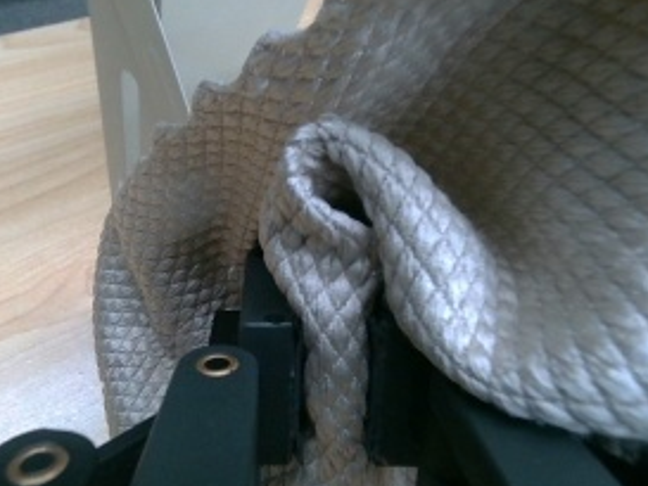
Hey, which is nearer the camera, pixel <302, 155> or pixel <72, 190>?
Pixel <302, 155>
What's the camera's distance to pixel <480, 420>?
Roughly 6.3 cm
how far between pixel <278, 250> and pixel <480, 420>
Roughly 3.8 cm
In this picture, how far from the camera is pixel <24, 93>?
Roughly 26.4 cm
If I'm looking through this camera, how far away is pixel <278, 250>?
Roughly 8.2 cm
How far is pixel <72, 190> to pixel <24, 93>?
Roughly 7.4 cm
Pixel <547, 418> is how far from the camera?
Roughly 6.3 cm
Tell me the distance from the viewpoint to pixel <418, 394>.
Roughly 7.7 cm
